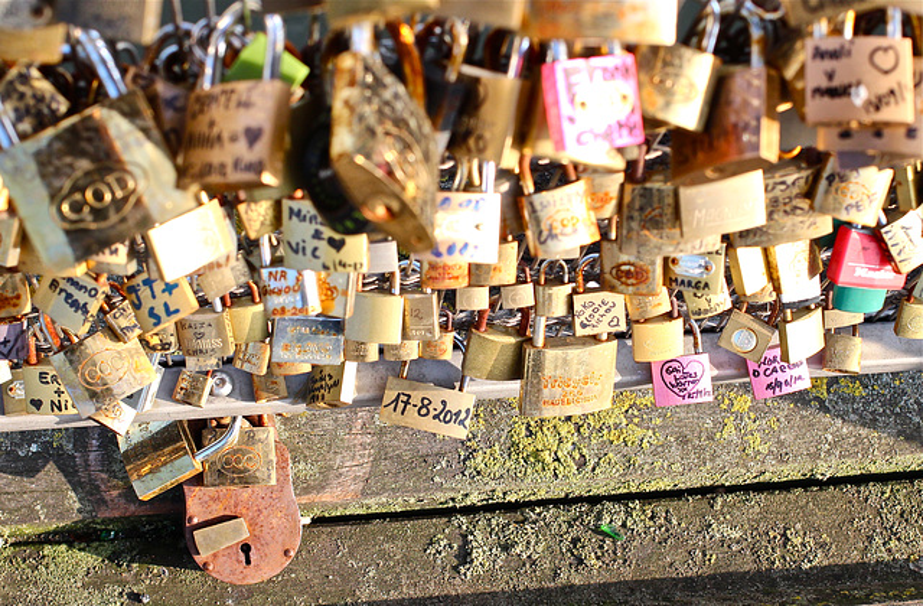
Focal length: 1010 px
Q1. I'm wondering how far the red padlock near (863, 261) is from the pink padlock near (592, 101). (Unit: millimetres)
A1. 204 mm

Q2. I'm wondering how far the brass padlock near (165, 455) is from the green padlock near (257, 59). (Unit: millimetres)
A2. 310 mm

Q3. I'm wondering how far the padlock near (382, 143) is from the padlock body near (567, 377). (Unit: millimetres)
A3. 238 mm

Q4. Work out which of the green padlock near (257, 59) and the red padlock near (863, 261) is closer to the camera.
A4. The green padlock

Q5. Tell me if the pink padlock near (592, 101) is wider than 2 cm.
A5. Yes

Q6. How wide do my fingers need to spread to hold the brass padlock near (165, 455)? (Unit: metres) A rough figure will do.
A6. 0.04 m

